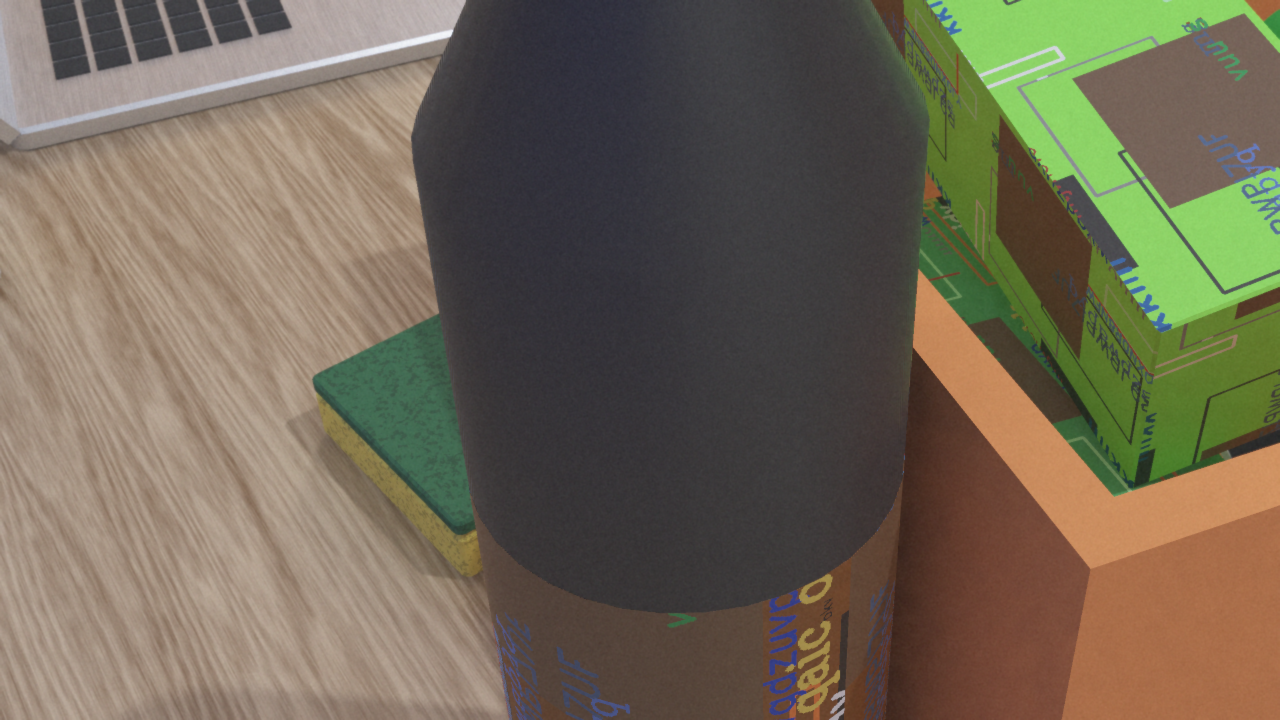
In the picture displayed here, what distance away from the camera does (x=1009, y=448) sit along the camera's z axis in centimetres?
29.5

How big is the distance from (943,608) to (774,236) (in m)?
0.132

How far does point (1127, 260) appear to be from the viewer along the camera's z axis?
370 millimetres

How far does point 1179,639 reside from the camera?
29.6 centimetres

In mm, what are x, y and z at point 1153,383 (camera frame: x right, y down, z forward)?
(121, 6, 375)

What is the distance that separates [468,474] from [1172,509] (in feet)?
0.428

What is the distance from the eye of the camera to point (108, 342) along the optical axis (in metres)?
0.607

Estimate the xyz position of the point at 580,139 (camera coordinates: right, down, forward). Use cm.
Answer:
(-0.9, -3.3, 23.7)

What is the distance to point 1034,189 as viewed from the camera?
15.79 inches

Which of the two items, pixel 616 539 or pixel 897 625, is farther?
pixel 897 625

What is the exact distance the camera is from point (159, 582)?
51.2cm

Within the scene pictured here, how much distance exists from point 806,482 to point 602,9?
9.1 cm

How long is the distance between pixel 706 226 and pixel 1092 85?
0.201 m

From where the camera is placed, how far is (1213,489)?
285mm

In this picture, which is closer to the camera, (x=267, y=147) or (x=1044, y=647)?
(x=1044, y=647)

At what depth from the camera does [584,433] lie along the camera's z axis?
0.866ft

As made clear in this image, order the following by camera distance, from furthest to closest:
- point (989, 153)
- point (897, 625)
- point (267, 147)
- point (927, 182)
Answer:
point (267, 147) → point (927, 182) → point (989, 153) → point (897, 625)

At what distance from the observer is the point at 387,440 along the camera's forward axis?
518 mm

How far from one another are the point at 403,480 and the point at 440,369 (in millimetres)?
50

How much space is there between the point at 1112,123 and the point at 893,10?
8.9 cm

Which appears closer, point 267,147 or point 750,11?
point 750,11

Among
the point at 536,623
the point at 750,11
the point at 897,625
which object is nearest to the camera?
the point at 750,11

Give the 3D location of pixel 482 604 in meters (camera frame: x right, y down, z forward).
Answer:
(-0.049, 0.076, 0.497)
